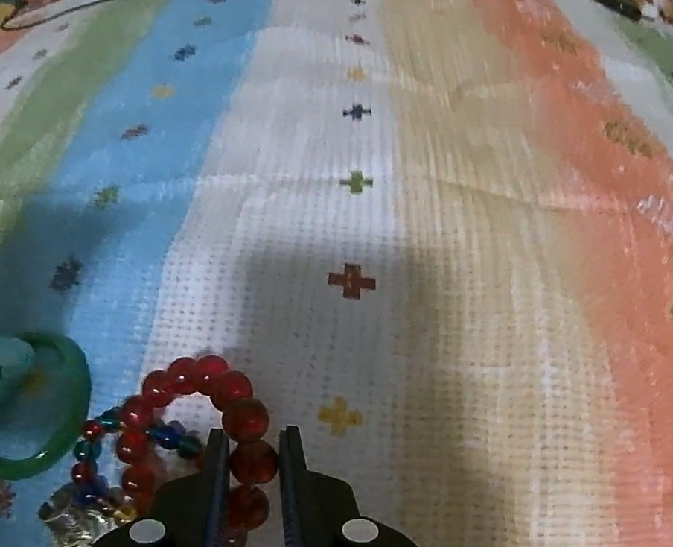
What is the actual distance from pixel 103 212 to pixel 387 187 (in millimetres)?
151

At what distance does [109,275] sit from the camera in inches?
7.93

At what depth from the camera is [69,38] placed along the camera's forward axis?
1.290 feet

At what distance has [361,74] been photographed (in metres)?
0.29

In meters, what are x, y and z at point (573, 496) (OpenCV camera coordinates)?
(0.093, 0.078, 0.140)

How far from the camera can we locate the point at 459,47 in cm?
32.9

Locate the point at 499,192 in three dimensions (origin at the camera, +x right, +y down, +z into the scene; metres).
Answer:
(0.084, -0.043, 0.224)

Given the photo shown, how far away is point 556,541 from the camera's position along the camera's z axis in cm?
13.1

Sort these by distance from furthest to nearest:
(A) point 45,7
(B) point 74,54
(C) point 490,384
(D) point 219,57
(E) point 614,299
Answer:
(A) point 45,7, (B) point 74,54, (D) point 219,57, (E) point 614,299, (C) point 490,384

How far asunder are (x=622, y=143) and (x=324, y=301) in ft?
0.79

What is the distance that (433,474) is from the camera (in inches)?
5.78

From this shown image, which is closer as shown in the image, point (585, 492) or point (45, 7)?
point (585, 492)

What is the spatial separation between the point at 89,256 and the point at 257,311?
99 mm

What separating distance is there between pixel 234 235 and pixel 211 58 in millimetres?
196

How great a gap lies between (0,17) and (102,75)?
441 mm

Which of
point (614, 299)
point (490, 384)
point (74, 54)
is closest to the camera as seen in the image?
point (490, 384)

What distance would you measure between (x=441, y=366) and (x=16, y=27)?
0.69 meters

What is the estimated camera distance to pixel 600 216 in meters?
0.22

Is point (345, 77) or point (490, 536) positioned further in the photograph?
point (345, 77)

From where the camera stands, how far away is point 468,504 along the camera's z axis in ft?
0.46

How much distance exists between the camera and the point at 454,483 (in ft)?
0.47

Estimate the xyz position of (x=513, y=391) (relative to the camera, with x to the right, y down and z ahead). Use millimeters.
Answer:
(70, 43, 164)
